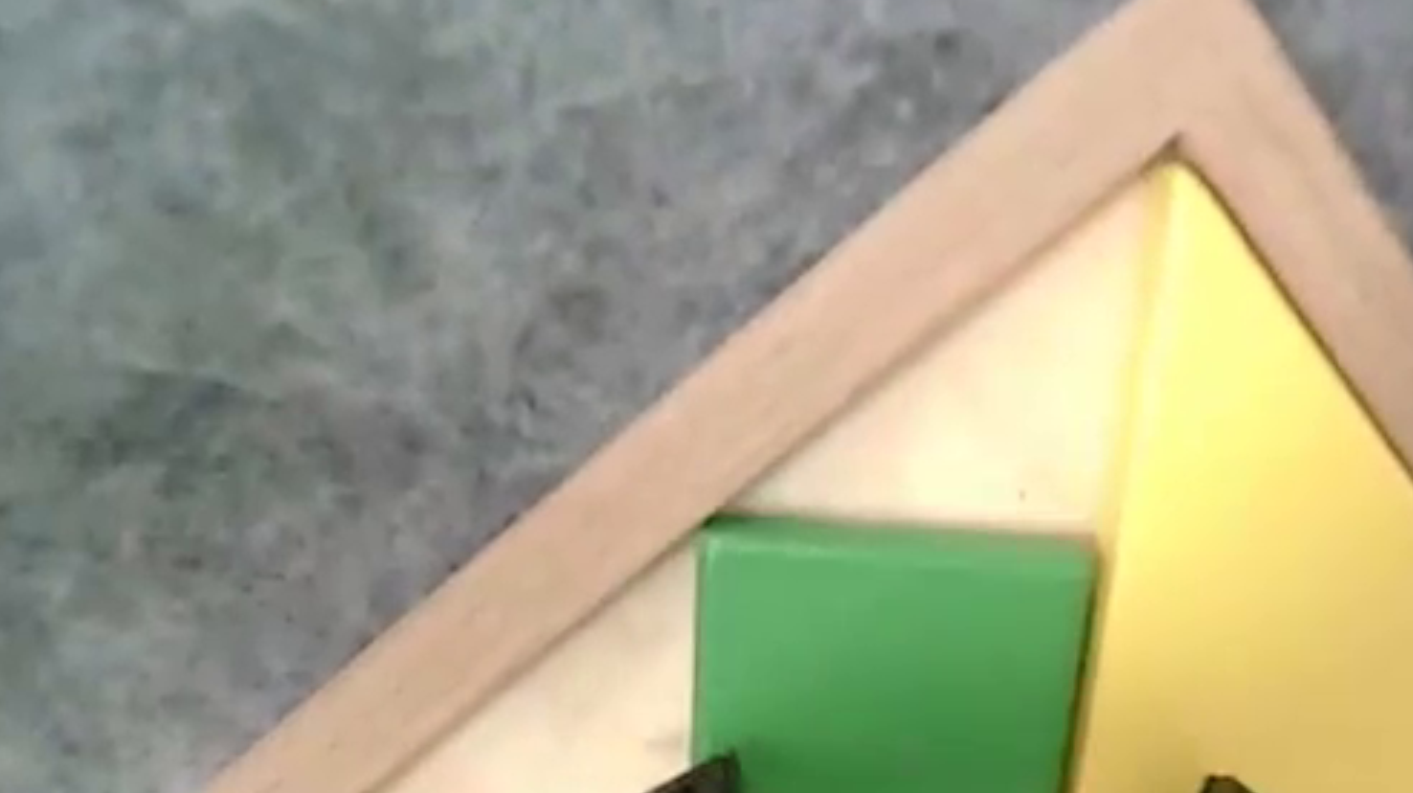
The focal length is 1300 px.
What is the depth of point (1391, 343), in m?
0.118
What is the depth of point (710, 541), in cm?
12.2
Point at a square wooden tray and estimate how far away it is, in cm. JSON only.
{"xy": [779, 397], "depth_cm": 11.8}
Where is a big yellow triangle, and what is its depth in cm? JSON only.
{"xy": [1322, 656], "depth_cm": 12.7}
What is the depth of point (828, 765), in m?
0.129
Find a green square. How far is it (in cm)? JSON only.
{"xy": [897, 705], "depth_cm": 12.7}
